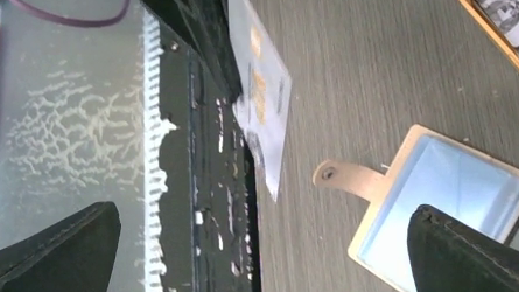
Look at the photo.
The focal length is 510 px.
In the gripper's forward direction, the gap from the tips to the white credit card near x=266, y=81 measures 2.2in.
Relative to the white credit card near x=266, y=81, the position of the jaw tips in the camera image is lower.
